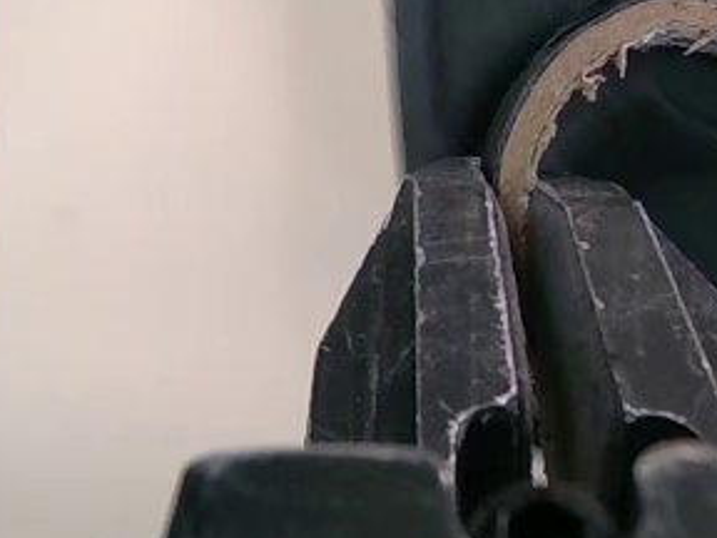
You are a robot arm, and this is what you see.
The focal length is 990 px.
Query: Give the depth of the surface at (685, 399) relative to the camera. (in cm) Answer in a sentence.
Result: It's roughly 6.4 centimeters from the lens.
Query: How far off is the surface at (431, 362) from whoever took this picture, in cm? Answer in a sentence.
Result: I'd estimate 6.7 centimeters.
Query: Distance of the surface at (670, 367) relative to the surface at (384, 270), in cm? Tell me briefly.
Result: Roughly 2.5 centimeters in a straight line.
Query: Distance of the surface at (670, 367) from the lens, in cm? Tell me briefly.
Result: Roughly 6.7 centimeters.
